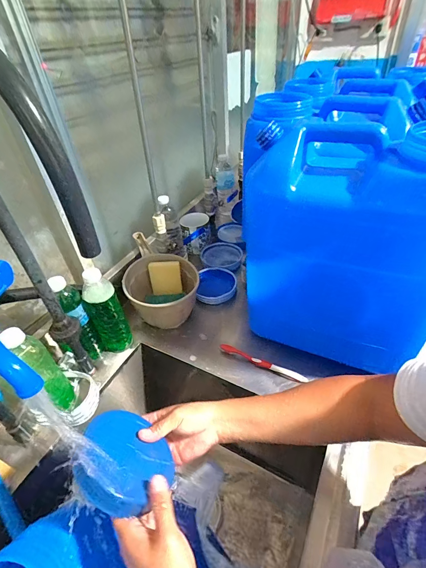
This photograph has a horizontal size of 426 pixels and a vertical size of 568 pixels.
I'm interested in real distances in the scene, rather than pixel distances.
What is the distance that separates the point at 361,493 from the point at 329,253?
1.160ft

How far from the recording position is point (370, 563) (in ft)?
0.744

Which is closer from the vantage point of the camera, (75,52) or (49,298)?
(49,298)

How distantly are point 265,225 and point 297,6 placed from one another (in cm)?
147.8

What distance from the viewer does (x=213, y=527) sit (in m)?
0.715

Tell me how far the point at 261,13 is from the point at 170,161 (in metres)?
0.830

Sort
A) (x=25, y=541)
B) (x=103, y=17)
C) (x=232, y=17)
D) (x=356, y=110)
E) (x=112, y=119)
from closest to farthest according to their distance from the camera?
(x=25, y=541) → (x=356, y=110) → (x=103, y=17) → (x=112, y=119) → (x=232, y=17)

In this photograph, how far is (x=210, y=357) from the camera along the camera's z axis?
64.8 cm

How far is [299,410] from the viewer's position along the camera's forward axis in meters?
0.406

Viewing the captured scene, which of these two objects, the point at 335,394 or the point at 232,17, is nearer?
the point at 335,394

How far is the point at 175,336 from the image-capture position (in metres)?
0.695

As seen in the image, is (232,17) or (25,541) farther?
(232,17)

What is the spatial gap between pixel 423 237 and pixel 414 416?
21.3 cm

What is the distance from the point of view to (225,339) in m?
0.678

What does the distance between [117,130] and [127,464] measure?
0.978 meters

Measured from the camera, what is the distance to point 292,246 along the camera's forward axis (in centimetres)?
46.6

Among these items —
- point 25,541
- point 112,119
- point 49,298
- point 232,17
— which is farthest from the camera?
point 232,17

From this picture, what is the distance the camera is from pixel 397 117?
0.507 metres

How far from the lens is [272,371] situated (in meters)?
0.608

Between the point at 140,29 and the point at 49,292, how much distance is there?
43.79 inches

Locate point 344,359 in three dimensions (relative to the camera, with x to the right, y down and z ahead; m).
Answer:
(0.251, 0.144, 0.571)

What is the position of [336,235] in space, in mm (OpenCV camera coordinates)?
(174, -68, 423)

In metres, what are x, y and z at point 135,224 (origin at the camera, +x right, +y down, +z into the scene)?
(-0.219, -0.169, 0.849)
